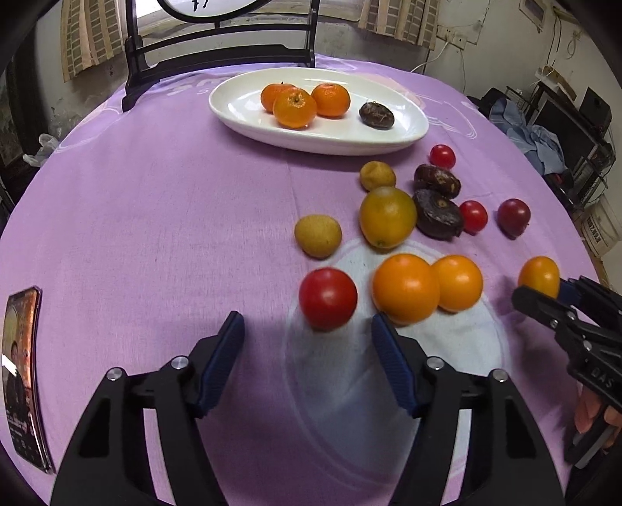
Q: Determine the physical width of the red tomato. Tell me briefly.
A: Probably around 1.1 inches.
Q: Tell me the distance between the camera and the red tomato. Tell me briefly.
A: Looks like 4.2 inches.
